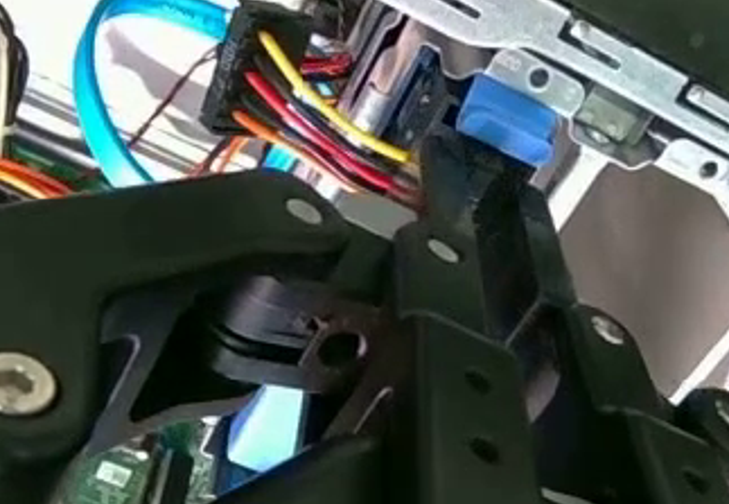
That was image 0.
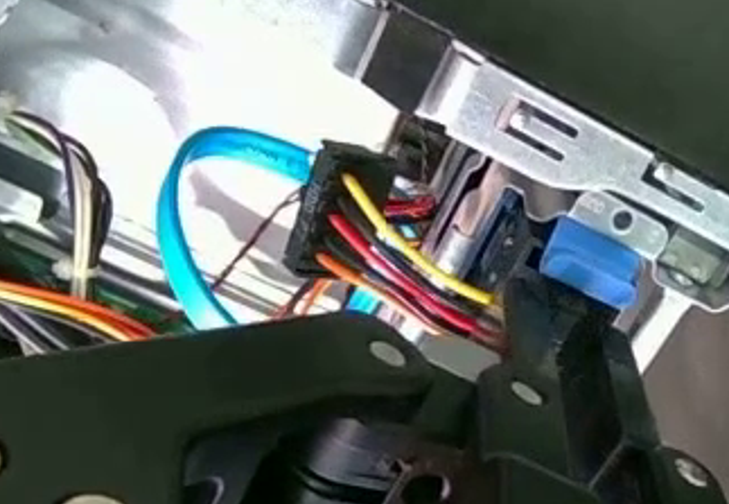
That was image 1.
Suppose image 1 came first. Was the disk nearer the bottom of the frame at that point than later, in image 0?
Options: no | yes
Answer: yes
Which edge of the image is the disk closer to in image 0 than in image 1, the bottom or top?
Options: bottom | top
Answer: top
